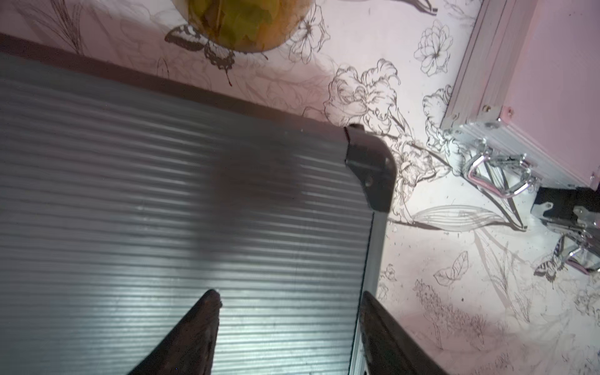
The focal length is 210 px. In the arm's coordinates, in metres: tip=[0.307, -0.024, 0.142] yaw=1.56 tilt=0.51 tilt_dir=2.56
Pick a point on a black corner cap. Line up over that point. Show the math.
Black corner cap: at (369, 159)
Going straight down, the gripper lands at: (274, 268)
Offset right in the picture ≈ 0.063 m
Offset up in the picture ≈ 0.064 m
Picture right, in the arm's axes = (cos(yaw), sin(yaw)) = (cos(1.56), sin(1.56)) = (0.011, 1.000)
Picture up, in the arm's axes = (-sin(yaw), cos(yaw)) = (-1.000, 0.011)
Move = offset right × picture right + offset up × picture up = 0.063 × (0.011, 1.000) + 0.064 × (-1.000, 0.011) = (-0.063, 0.064) m
New position = tip + move = (0.307, -0.024) + (-0.063, 0.064) = (0.244, 0.040) m
Distance to move = √((-0.063)² + 0.064²) = 0.090 m
Already lined up (within 0.02 m)? 0.090 ≥ 0.02, so no
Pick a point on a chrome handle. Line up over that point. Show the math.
Chrome handle: at (501, 162)
Going straight down, the gripper lands at: (274, 268)
Offset right in the picture ≈ 0.333 m
Offset up in the picture ≈ 0.068 m
Picture right, in the arm's axes = (cos(yaw), sin(yaw)) = (cos(1.56), sin(1.56)) = (0.011, 1.000)
Picture up, in the arm's axes = (-sin(yaw), cos(yaw)) = (-1.000, 0.011)
Move = offset right × picture right + offset up × picture up = 0.333 × (0.011, 1.000) + 0.068 × (-1.000, 0.011) = (-0.064, 0.334) m
New position = tip + move = (0.307, -0.024) + (-0.064, 0.334) = (0.243, 0.310) m
Distance to move = √((-0.064)² + 0.334²) = 0.340 m
Already lined up (within 0.02 m)? 0.340 ≥ 0.02, so no
